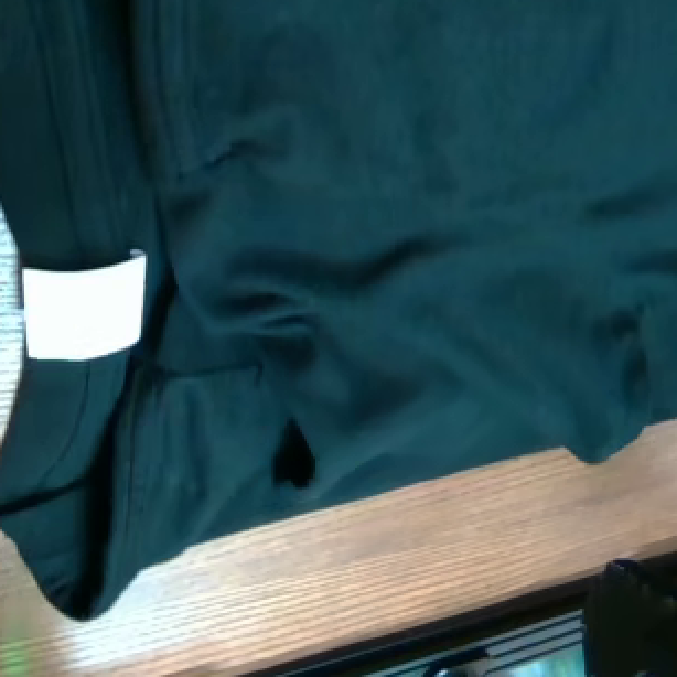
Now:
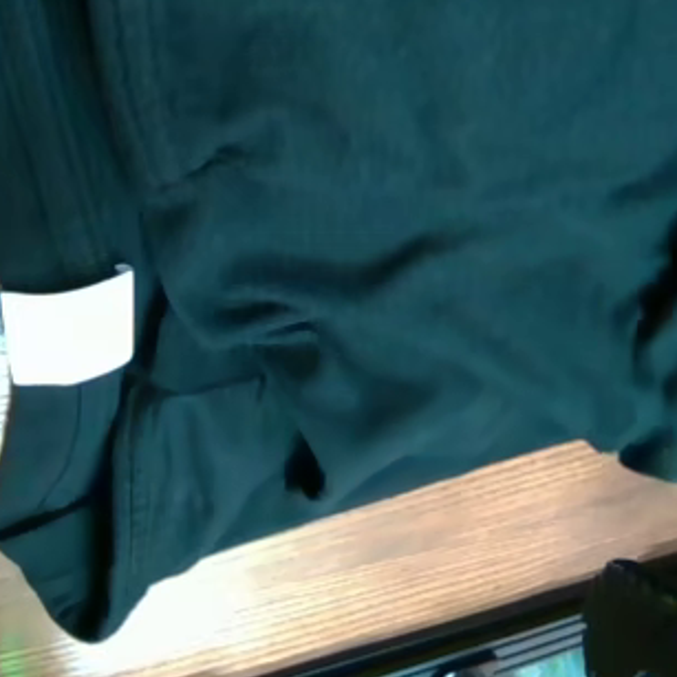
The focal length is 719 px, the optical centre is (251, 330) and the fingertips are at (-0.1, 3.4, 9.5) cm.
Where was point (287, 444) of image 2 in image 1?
[279, 433]
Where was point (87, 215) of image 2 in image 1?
[107, 200]
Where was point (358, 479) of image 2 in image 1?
[345, 470]
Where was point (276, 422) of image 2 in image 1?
[271, 409]
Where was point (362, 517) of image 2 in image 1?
[351, 512]
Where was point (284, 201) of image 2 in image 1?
[289, 197]
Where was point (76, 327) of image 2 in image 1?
[91, 304]
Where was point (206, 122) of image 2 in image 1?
[225, 116]
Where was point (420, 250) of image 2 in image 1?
[409, 252]
